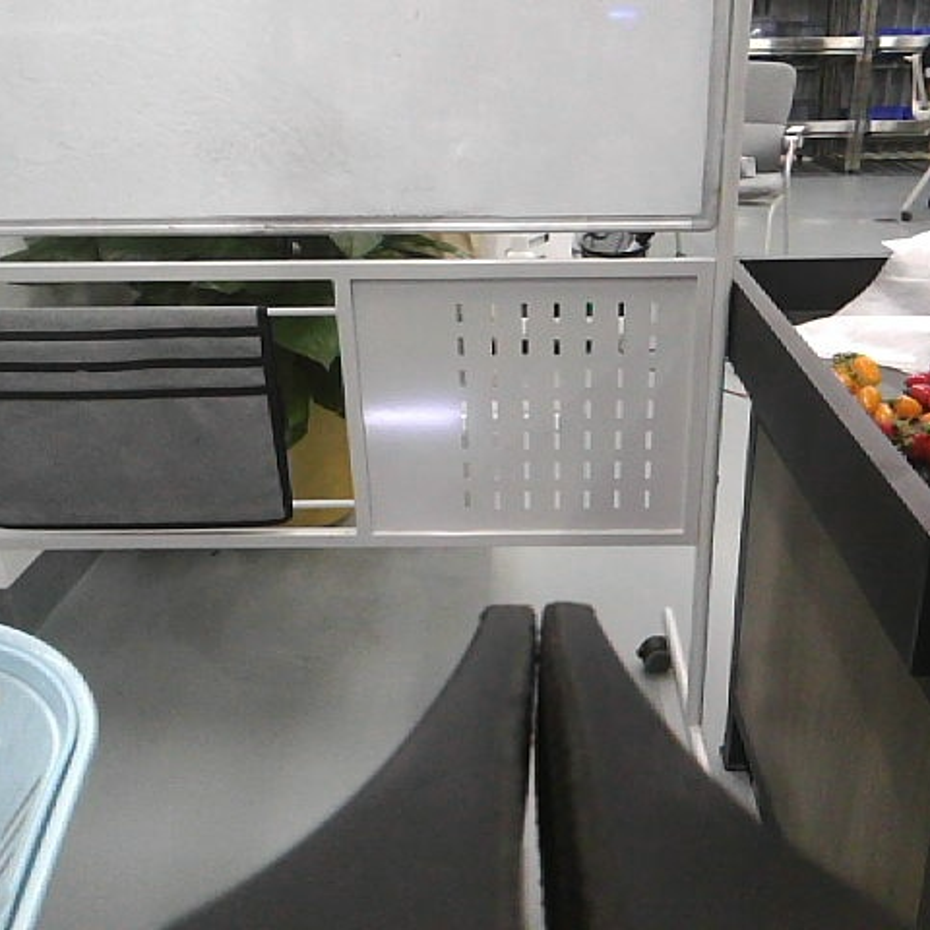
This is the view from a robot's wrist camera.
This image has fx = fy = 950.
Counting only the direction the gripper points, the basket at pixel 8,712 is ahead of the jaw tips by 22.2 centimetres.
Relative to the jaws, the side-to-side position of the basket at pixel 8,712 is 21.1 centimetres left.
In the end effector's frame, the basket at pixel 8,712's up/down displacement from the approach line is 17.1 centimetres down.
